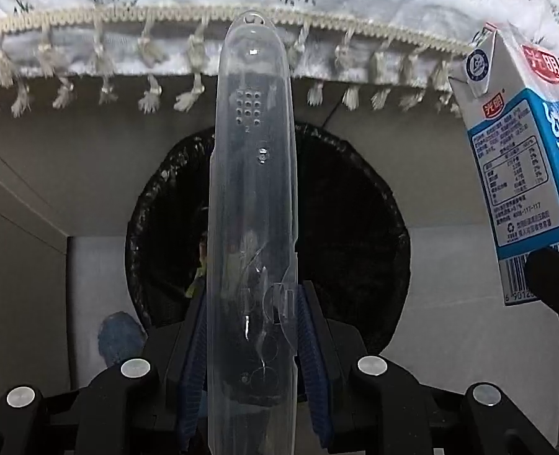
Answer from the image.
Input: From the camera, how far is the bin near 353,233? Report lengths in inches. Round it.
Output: The camera is 18 inches from the bin near 353,233.
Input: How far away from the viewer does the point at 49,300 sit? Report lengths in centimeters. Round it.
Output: It's roughly 67 centimeters from the lens.
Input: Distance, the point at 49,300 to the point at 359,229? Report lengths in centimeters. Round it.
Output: About 63 centimeters, straight-line.
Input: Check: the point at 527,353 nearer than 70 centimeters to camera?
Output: no
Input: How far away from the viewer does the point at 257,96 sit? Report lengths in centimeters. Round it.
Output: It's 13 centimeters away.
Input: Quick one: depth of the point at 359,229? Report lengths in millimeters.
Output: Somewhere near 443 millimeters.
